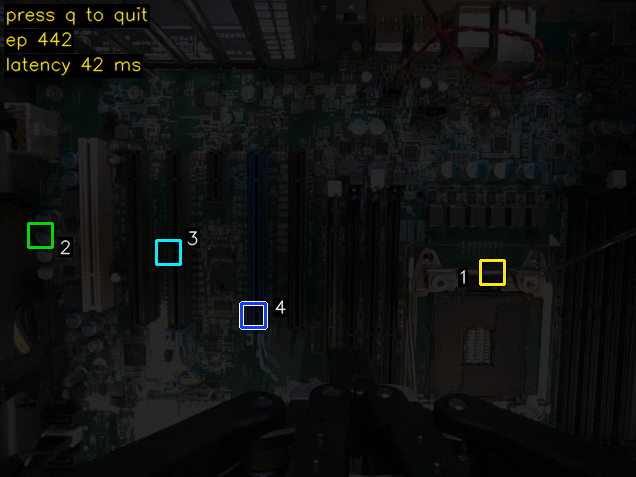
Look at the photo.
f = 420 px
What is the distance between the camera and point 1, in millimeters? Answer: 218
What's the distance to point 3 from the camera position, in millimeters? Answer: 212
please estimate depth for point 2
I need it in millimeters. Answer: 208
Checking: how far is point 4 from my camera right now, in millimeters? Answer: 211
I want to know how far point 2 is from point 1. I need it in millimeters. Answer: 230
